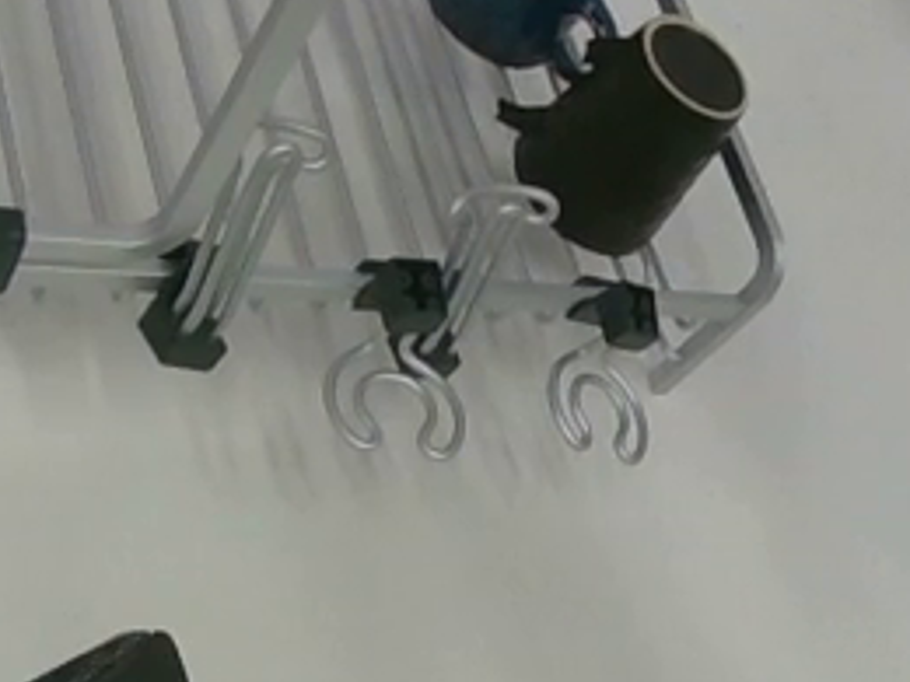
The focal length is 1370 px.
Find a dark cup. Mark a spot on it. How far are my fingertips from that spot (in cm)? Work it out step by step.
Where the fingertips would meet: at (569, 664), depth ≈ 14.9 cm
Dark cup: at (649, 117), depth ≈ 50.7 cm
Ahead = object depth - fingertip depth = 50.7 - 14.9 = 35.8 cm
Right of the fingertips ≈ 3.2 cm
Down from the fingertips ≈ -15.7 cm
Straight-line distance = sqrt(ahead^2 + right^2 + down^2) = sqrt(35.8^2 + 3.2^2 + (-15.7)^2) = 39.2 cm
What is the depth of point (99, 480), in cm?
44.5
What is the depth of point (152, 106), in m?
0.528
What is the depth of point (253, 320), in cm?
50.8
